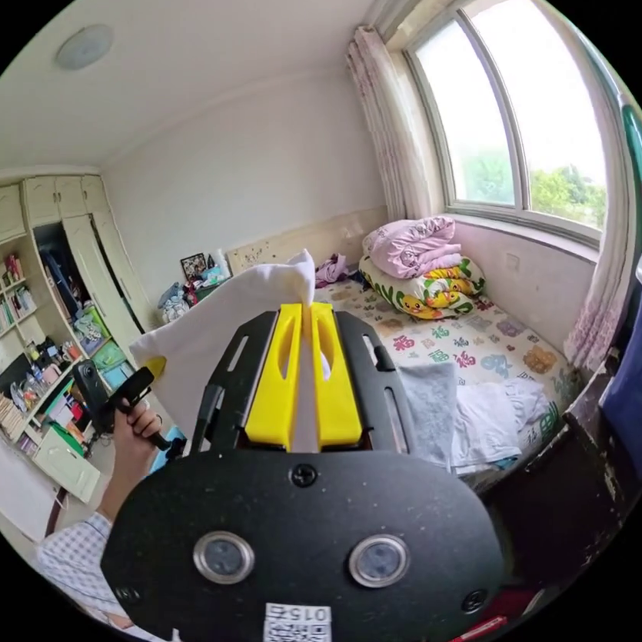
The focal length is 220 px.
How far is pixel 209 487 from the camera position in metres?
0.04

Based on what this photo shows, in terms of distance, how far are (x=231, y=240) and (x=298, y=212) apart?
1.03 m

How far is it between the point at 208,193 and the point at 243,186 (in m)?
0.50

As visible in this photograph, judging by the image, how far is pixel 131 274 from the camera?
8.578ft

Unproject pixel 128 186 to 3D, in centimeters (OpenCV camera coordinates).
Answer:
(-285.1, -198.6, 203.9)

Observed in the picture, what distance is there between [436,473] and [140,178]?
3.92 meters

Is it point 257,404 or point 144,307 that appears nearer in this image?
point 257,404

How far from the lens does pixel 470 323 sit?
1381 mm

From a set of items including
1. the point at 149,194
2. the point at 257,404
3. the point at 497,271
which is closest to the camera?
the point at 257,404

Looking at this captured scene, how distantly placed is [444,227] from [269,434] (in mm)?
1777

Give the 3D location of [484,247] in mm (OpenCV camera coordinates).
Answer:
(1197, -509, 1270)

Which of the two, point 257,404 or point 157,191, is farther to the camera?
point 157,191

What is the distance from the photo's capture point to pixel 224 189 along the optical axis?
94.84 inches

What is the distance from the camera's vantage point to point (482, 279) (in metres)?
1.39

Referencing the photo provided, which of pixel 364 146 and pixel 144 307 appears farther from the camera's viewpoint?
pixel 144 307

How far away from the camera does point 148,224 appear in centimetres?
241.1

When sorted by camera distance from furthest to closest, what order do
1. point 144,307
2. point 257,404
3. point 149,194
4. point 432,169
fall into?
point 144,307
point 149,194
point 432,169
point 257,404

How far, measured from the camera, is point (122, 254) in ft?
8.01

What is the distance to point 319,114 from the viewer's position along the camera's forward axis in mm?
2067

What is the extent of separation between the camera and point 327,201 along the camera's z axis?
2683mm

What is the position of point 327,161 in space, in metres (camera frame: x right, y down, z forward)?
(0.108, -2.089, 2.408)

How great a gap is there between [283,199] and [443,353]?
2600 millimetres

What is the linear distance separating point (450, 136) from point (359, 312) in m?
2.09
